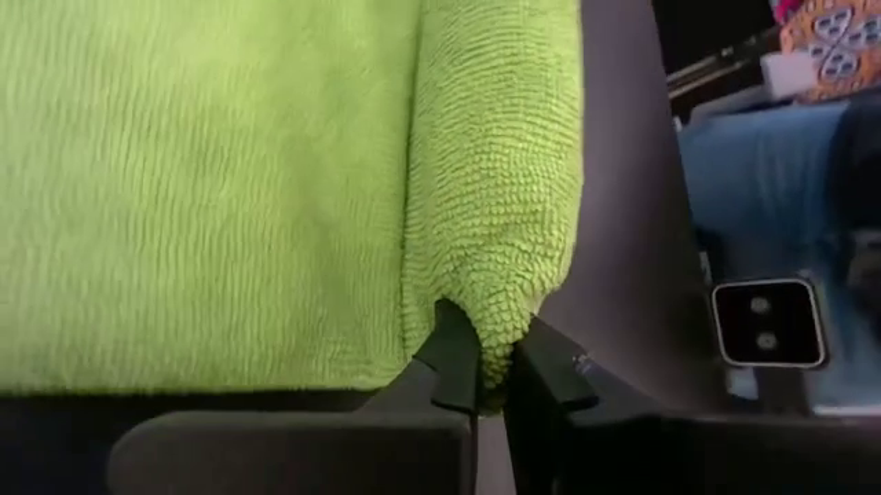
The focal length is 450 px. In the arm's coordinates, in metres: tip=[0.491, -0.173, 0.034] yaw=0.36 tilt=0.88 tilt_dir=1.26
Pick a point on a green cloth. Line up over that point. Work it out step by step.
Green cloth: pixel (292, 162)
Going straight down, the gripper lands at: (416, 339)
Error right in the picture ~ -0.042 m
Error up in the picture ~ 0.046 m
Picture right, in the arm's axes = (cos(yaw), sin(yaw)) = (cos(0.36), sin(0.36)) = (0.936, 0.352)
Picture up, in the arm's axes = (-sin(yaw), cos(yaw)) = (-0.352, 0.936)
Move = error right * picture right + error up * picture up = -0.042 * (0.936, 0.352) + 0.046 * (-0.352, 0.936) = (-0.056, 0.028) m
Target = tip + move = (0.491, -0.173) + (-0.056, 0.028) = (0.435, -0.145) m
Length of the move = sqrt((-0.056)**2 + 0.028**2) = 0.063 m
Lined up already (within 0.02 m)? 0.063 >= 0.02, so no
